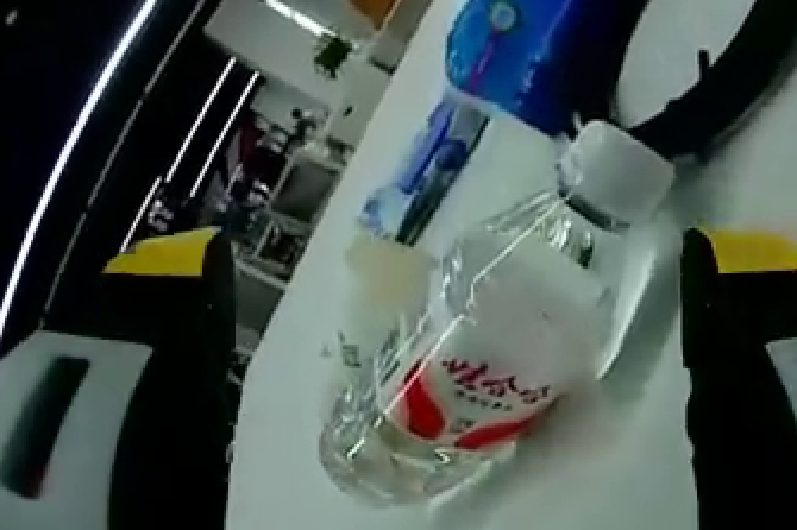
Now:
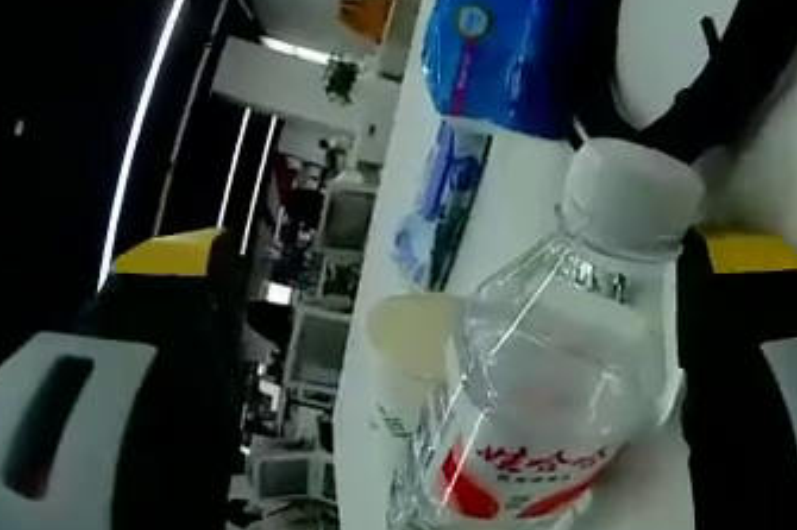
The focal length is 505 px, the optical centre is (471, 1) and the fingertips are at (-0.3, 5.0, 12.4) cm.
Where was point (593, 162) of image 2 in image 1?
[595, 137]
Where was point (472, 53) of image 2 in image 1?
[495, 44]
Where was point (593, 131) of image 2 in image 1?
[595, 119]
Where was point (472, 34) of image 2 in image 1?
[500, 27]
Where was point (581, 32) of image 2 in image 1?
[595, 46]
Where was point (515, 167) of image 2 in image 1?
[503, 154]
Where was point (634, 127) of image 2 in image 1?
[624, 125]
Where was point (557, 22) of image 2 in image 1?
[576, 34]
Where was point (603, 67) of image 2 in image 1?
[607, 78]
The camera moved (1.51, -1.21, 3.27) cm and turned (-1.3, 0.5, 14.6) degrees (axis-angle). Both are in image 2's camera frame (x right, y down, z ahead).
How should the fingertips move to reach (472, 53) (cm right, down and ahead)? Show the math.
Same point in image 1: (495, 44)
Lens distortion: small
Corrected for the turn = (495, 44) rotated by (1.3, -0.5, -14.6) degrees = (499, 26)
Disparity in x = 499 - 472 = 27 px
Pixels from centre = 499 - 471 = 28 px
Depth = (focal length · move right - pixels from centre · move ahead) / disparity = (505 · 1.51 - 28 · 3.27) / 27 = (762.55 - 91.56) / 27 = 670.99 / 27 = 24.9 cm
Right of the camera = (x - centre x) · depth / focal length = (472 - 471) · 24.9 / 505 = 0.0 cm
Down from the camera = (y - centre y) · depth / focal length = (53 - 1) · 24.9 / 505 = 2.6 cm
Offset = (right, down, depth) - fingertips = (0.0, 2.6, 24.9) - (-0.3, 5.0, 12.4) = (0.3, -2.4, 12.5) cm
Would the fingertips close on that exact spot? no
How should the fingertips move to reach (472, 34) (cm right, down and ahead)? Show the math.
Same point in image 1: (500, 27)
Lens distortion: small
Corrected for the turn = (500, 27) rotated by (1.3, -0.5, -14.6) degrees = (500, 8)
Disparity in x = 500 - 472 = 28 px
Pixels from centre = 500 - 471 = 29 px
Depth = (focal length · move right - pixels from centre · move ahead) / disparity = (505 · 1.51 - 29 · 3.27) / 28 = (762.55 - 94.83) / 28 = 667.72 / 28 = 23.8 cm
Right of the camera = (x - centre x) · depth / focal length = (472 - 471) · 23.8 / 505 = 0.0 cm
Down from the camera = (y - centre y) · depth / focal length = (34 - 1) · 23.8 / 505 = 1.6 cm
Offset = (right, down, depth) - fingertips = (0.0, 1.6, 23.8) - (-0.3, 5.0, 12.4) = (0.3, -3.4, 11.4) cm
Would the fingertips close on that exact spot? no
